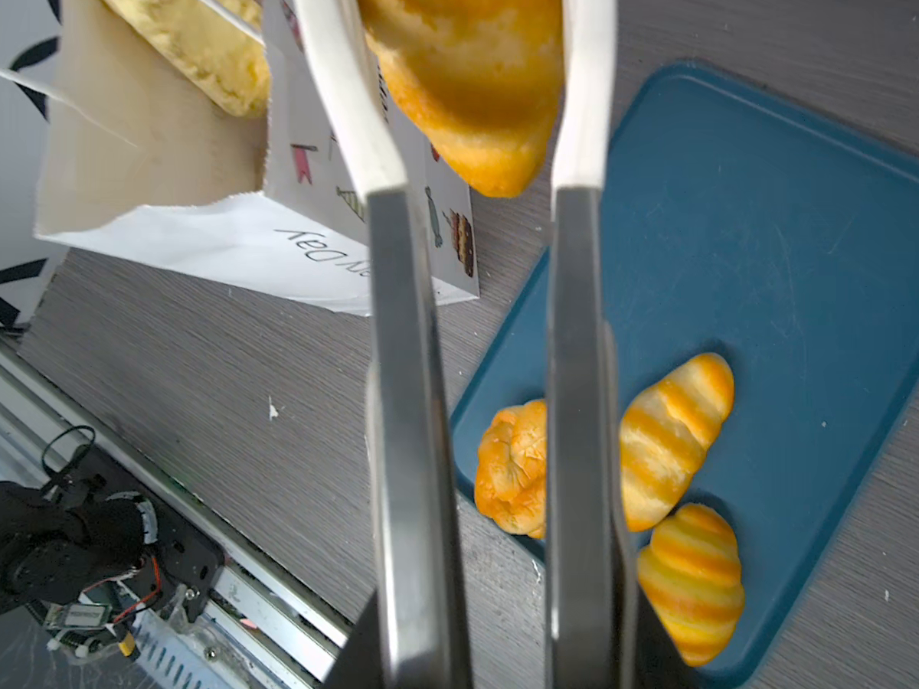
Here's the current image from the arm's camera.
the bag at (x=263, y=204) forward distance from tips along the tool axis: 13.2 centimetres.
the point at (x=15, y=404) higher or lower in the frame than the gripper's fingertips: Higher.
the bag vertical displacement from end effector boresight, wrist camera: Up: 2.0 centimetres.
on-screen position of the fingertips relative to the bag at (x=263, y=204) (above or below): Below.
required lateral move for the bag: Left.
